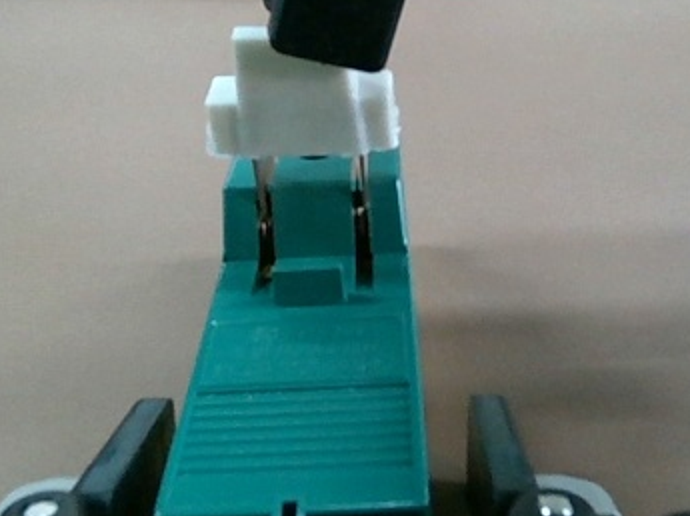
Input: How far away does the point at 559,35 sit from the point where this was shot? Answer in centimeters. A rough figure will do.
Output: 40 centimeters from the camera.
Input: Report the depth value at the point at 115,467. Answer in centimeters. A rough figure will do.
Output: Close to 13 centimeters.
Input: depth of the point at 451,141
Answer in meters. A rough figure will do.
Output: Around 0.30 meters.
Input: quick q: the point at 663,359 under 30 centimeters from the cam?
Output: Yes.
